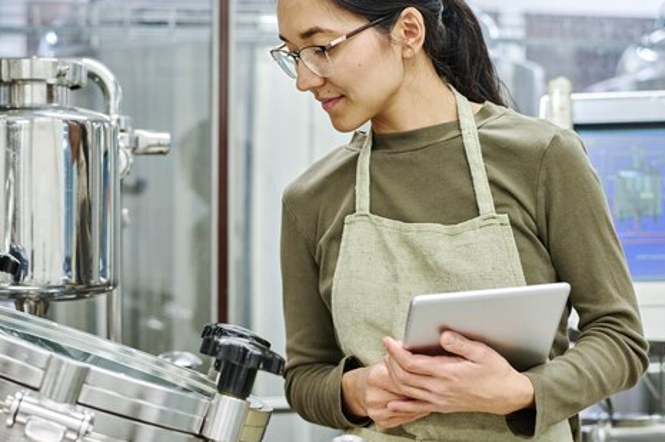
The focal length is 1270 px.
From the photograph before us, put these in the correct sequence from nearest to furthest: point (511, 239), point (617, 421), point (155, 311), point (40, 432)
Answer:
1. point (40, 432)
2. point (511, 239)
3. point (617, 421)
4. point (155, 311)

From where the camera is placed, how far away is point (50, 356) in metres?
1.03

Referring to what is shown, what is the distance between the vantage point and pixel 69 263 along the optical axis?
5.19 feet

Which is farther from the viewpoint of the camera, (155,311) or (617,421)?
(155,311)

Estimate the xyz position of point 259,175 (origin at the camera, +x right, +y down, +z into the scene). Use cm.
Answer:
(-18, -11, 305)

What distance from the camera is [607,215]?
132cm

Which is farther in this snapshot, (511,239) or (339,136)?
(339,136)

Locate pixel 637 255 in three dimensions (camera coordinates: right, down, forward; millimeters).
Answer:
(499, 56, 2103)

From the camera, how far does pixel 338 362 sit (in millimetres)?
1512

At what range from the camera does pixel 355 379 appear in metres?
1.35

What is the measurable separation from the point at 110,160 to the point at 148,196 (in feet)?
4.46

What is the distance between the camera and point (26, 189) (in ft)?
5.10

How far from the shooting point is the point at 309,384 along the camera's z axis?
144cm

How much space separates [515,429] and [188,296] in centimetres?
180

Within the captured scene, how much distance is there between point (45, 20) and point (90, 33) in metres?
0.11

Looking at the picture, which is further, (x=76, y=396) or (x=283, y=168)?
(x=283, y=168)

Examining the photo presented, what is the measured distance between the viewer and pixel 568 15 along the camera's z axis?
10.2ft

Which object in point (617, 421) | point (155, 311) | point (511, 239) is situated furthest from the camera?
point (155, 311)

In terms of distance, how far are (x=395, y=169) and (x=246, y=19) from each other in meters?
1.68

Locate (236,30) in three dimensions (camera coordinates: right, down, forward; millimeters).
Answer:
(-227, -451, 2999)

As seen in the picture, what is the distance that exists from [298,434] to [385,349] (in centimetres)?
180

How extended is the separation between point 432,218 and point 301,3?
0.90 feet

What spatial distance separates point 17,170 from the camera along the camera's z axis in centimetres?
156
